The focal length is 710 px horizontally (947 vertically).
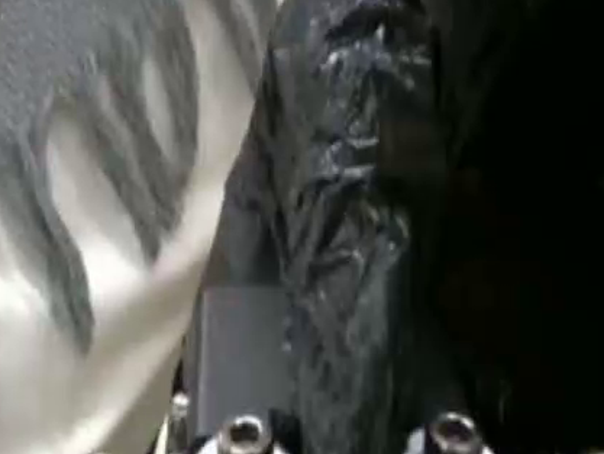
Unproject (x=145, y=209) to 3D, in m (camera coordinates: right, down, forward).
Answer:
(-0.091, -0.007, 0.405)

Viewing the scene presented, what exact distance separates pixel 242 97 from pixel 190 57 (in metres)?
0.048

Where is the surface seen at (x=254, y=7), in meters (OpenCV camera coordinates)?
(-0.034, -0.113, 0.496)

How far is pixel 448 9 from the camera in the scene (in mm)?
117

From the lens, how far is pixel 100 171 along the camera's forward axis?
1.293 feet

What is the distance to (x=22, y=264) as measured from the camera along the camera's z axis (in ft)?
1.133

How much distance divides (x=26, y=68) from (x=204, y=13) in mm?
132

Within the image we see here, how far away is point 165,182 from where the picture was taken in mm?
420

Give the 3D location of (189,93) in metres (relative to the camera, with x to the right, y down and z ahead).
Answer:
(-0.072, -0.063, 0.447)

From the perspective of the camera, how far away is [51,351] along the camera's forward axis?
0.345 m

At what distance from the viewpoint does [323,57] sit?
0.116m

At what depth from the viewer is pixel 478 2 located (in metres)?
0.122

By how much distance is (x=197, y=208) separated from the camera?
43.4 centimetres

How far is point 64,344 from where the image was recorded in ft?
1.149
